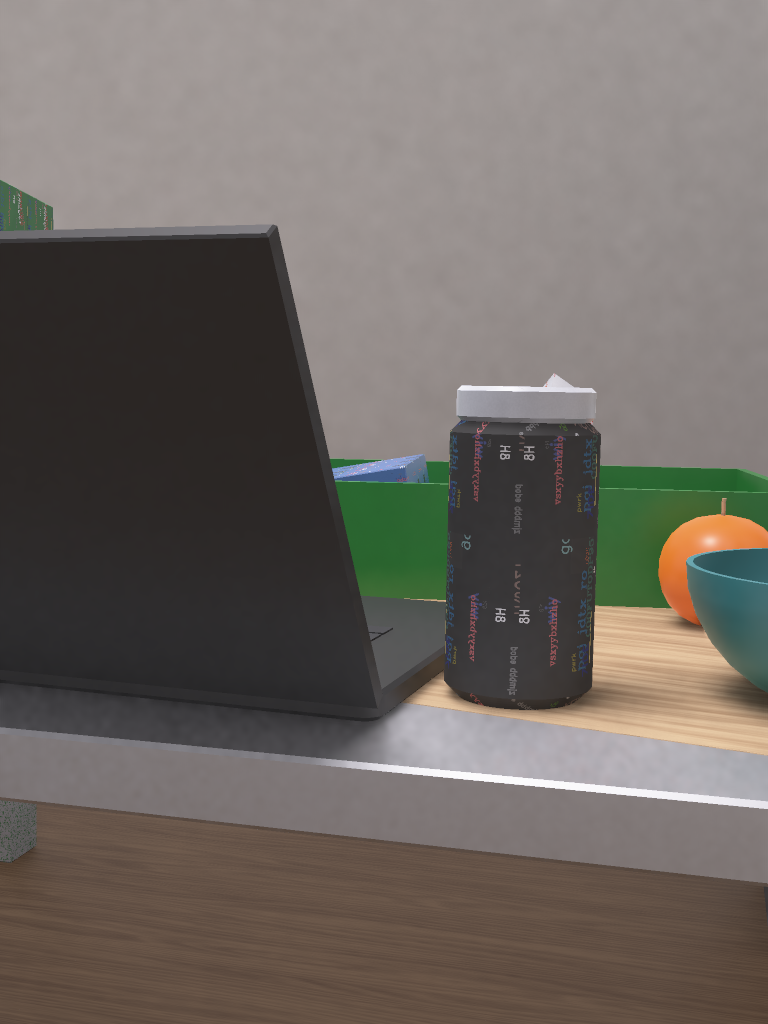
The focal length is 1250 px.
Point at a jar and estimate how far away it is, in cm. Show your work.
Location: (522, 546)
Edge pixels: (518, 709), (526, 387)
Size in the image = √((526 - 518)² + (709 - 387)²) = 322 px
True size ≈ 13.6 cm
Distance from the camera = focal length · true size / size in the image = 1250 · 13.6 / 322 = 52.8 cm
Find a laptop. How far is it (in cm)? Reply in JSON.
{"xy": [180, 485], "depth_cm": 45.8}
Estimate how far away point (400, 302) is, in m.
3.821
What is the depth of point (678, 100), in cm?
409.6
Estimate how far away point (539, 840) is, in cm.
44.1
